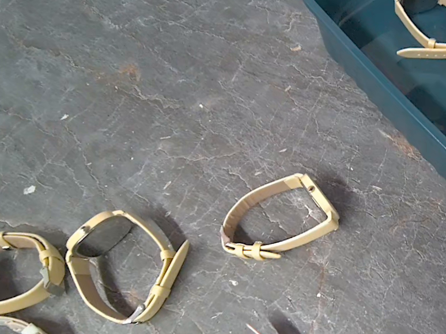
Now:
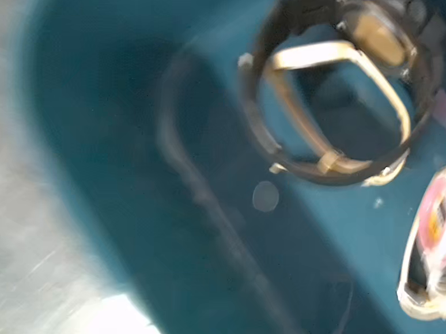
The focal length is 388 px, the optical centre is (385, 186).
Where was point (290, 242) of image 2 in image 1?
[408, 96]
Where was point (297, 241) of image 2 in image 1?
[412, 96]
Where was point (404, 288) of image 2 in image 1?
out of view
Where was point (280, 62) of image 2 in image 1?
out of view
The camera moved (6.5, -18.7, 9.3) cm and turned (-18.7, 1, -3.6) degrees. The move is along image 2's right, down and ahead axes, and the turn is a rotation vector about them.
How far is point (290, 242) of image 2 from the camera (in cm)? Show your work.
In image 1: (408, 96)
Lens distortion: small, but non-square pixels can throw off triangulation
Depth ≈ 18.1 cm
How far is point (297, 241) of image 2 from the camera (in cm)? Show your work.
In image 1: (412, 96)
Lens distortion: small, but non-square pixels can throw off triangulation
Depth ≈ 18.2 cm
